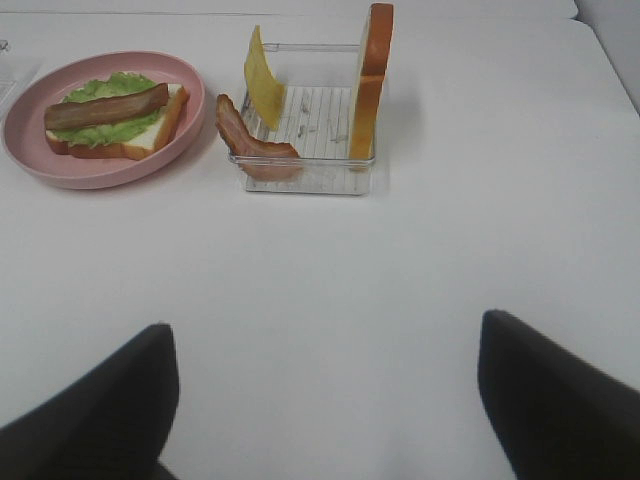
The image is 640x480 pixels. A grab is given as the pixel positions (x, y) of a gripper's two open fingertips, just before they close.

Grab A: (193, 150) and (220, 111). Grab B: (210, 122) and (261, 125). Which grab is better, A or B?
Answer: B

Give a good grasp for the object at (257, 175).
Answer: [[294, 193], [304, 153]]

